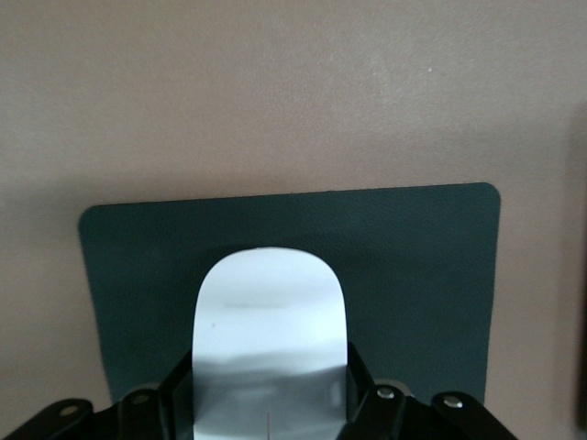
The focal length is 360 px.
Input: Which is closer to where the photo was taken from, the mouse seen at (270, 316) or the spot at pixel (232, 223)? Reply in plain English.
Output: Looking at the mouse seen at (270, 316) and the spot at pixel (232, 223), what sits nearer the lens is the mouse seen at (270, 316).
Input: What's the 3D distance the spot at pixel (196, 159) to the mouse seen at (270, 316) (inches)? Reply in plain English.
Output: A straight line from the spot at pixel (196, 159) to the mouse seen at (270, 316) would be 3.1 inches long.
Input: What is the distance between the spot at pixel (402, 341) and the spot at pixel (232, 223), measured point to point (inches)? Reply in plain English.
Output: The spot at pixel (232, 223) lies at a distance from the spot at pixel (402, 341) of about 4.4 inches.
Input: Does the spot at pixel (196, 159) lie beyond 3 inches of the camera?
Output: Yep
